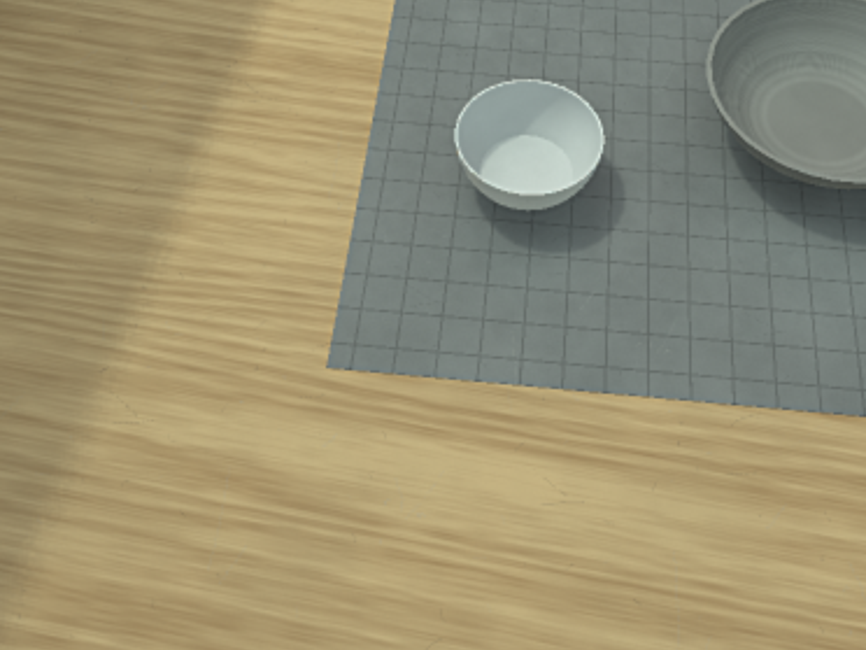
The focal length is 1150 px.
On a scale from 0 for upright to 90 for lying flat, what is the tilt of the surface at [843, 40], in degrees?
45
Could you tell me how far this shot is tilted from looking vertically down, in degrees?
30
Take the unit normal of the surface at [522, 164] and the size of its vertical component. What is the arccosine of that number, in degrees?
0
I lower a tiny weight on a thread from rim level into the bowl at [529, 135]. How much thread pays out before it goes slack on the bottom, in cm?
3.4
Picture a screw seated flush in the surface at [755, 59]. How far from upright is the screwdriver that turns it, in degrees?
40
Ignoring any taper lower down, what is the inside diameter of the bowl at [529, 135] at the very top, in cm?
8.3
